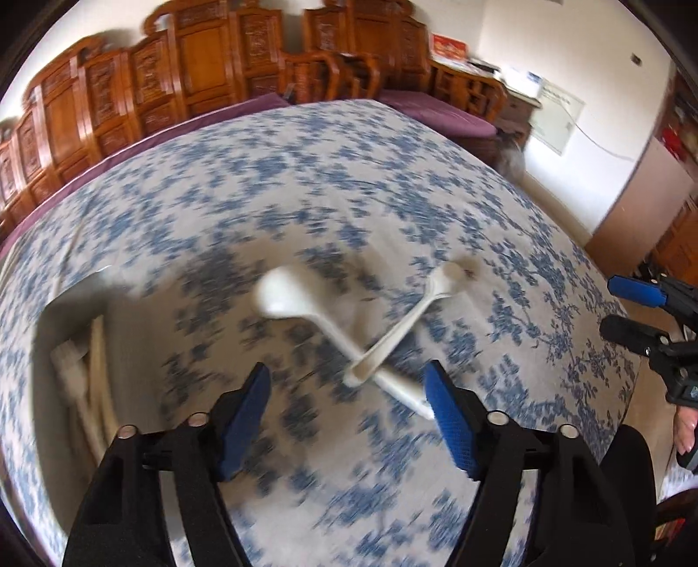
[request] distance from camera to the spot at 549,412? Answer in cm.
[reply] roughly 16.6 centimetres
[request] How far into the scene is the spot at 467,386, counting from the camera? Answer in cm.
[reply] roughly 18.0 centimetres
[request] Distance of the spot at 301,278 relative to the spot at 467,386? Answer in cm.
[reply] roughly 15.1 centimetres
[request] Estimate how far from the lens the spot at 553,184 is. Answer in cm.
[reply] roughly 121.5 centimetres
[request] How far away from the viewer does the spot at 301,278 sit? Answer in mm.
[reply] roughly 198 millimetres
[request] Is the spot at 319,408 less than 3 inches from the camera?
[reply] no
